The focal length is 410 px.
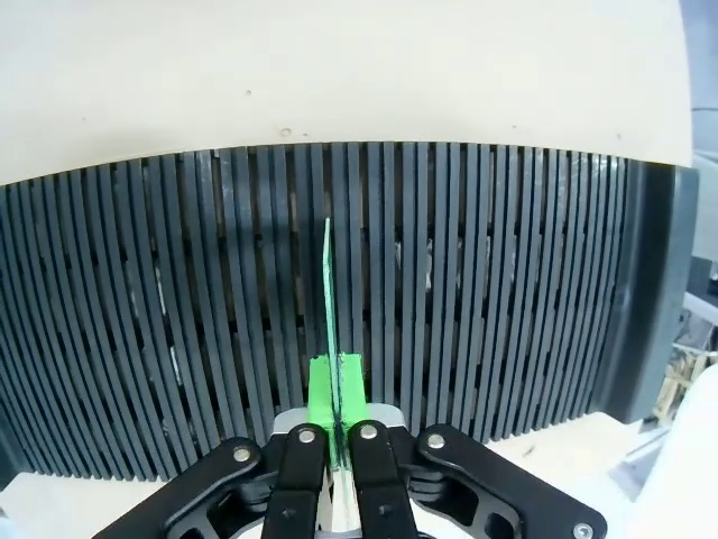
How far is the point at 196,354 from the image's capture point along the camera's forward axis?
0.181 metres

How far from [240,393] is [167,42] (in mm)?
176

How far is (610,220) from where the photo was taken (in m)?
0.204

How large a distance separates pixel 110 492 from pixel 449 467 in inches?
9.85

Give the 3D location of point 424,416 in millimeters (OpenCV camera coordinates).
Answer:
(36, 78, 219)

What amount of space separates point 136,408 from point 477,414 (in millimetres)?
190

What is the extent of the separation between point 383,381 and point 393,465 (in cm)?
11.5

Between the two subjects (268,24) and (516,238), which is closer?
(268,24)

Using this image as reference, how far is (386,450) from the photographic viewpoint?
9.5cm

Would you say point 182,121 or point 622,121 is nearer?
point 182,121

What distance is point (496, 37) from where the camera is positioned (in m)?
0.183

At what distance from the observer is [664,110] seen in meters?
0.216

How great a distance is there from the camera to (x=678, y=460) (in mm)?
363

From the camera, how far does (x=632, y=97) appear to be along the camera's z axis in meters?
0.208

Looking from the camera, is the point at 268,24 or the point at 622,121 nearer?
the point at 268,24

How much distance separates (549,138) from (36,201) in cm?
26.9

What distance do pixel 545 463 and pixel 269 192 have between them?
0.291 m

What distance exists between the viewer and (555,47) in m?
0.190

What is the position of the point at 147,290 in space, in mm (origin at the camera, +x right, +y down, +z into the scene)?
(-97, 5, 168)

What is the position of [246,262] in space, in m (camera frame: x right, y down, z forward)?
(-0.051, -0.007, 0.173)

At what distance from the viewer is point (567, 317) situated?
21.5 cm
